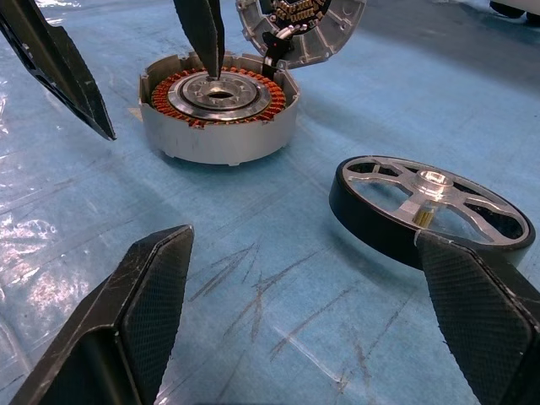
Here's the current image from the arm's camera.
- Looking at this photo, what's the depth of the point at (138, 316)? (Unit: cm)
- Roughly 6 cm.
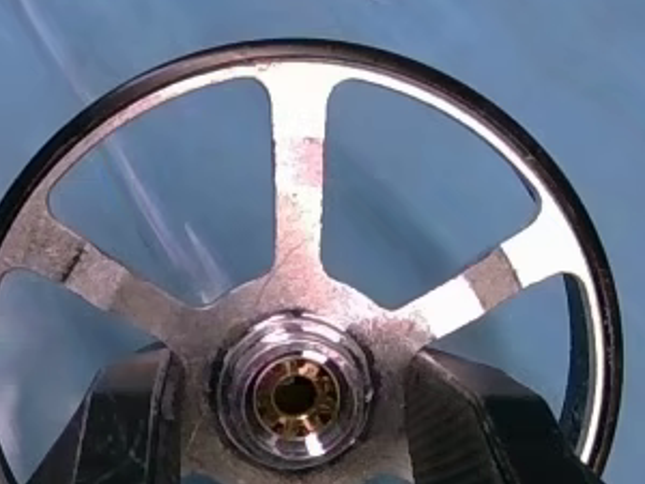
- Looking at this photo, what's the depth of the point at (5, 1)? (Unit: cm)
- Roughly 18 cm.
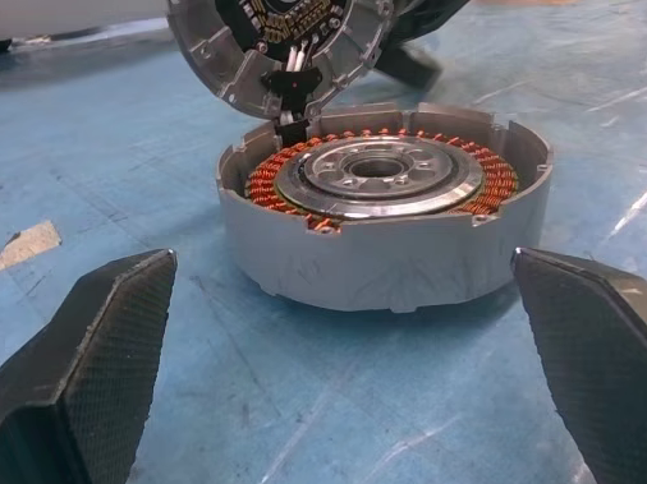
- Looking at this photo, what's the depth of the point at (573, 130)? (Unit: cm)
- Roughly 24 cm.
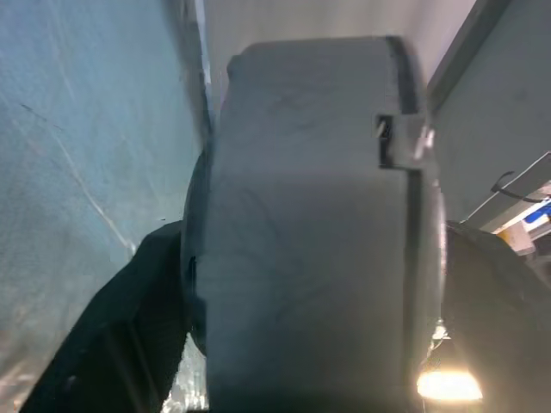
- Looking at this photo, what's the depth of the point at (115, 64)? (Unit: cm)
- Roughly 23 cm.
